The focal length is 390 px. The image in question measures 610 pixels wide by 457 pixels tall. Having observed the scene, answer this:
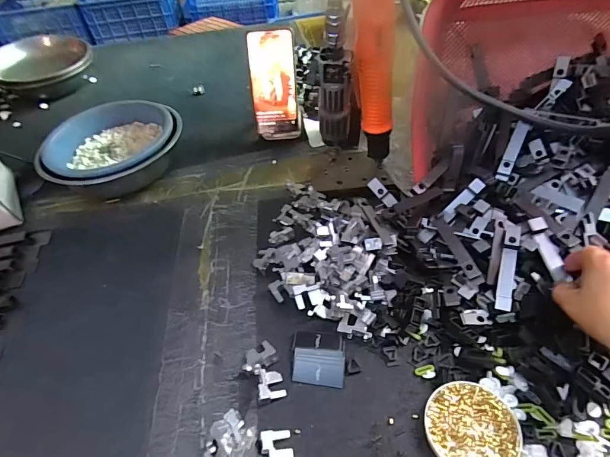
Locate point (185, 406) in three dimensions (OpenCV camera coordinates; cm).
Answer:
(-11.8, 17.6, 38.2)

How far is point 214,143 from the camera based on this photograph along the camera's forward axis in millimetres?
697

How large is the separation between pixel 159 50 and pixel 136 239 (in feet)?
2.105

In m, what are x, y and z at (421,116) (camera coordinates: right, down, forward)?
(0.144, -0.139, 0.481)

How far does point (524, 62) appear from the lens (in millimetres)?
525

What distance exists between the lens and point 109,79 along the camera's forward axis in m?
0.907

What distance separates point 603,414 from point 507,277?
0.140 m

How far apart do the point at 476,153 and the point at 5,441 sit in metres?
0.631

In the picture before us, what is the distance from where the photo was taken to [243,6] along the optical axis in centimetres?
223.5

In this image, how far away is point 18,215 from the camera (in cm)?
59.3

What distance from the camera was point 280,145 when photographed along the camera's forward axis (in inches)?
27.50

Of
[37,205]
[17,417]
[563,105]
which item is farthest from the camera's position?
[37,205]

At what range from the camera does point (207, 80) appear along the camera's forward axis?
85.6cm

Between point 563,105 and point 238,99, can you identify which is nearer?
point 563,105

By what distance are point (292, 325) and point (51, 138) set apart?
530 millimetres

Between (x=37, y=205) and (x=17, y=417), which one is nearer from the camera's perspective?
(x=17, y=417)

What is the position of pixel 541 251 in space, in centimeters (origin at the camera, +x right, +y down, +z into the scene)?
(25.3, 2.5, 41.6)

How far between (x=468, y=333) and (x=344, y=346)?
0.123m

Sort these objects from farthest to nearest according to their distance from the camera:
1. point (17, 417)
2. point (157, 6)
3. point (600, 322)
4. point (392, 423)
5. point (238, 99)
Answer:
point (157, 6) → point (238, 99) → point (17, 417) → point (392, 423) → point (600, 322)

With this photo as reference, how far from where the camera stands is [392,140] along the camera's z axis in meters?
0.577

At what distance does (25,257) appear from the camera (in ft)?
1.787

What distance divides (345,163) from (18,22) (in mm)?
2497

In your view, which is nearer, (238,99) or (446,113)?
(446,113)
